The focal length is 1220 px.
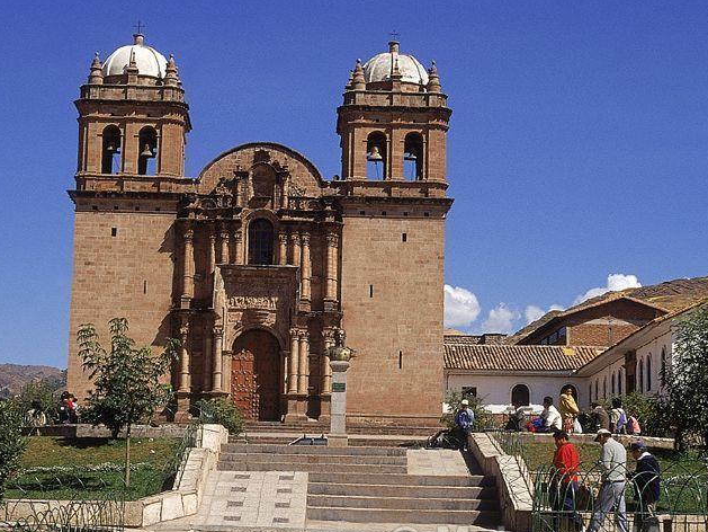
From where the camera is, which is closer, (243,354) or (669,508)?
(669,508)

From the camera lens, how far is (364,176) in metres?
40.4

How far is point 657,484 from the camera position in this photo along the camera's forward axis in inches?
651

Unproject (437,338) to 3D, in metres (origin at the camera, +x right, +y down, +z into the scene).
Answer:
(2.68, 2.33, 39.20)

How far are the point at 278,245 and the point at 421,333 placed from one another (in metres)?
5.46

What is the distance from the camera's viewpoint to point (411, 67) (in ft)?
139

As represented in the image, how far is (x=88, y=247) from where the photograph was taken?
129ft

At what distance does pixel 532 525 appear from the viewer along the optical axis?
13872mm

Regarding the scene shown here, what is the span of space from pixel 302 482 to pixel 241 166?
19.5 meters

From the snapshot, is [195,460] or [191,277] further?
[191,277]

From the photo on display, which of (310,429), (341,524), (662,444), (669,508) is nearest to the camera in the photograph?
(669,508)

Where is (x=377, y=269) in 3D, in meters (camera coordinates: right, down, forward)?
(0.77, 0.13, 39.62)

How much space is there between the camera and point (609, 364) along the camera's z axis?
47380mm

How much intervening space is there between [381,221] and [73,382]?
1112 cm

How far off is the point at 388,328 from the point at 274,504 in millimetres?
18885

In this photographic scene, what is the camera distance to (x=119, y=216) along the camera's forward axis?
39.5 meters

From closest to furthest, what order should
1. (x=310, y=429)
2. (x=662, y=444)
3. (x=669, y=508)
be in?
(x=669, y=508), (x=662, y=444), (x=310, y=429)

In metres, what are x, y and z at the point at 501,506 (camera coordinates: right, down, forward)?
(2.57, 4.18, 21.23)

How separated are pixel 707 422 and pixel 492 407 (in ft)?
83.2

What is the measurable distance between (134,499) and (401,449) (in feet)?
27.3

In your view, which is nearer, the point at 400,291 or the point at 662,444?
the point at 662,444

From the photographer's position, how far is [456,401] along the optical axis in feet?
144

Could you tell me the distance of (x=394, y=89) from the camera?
41.2 m
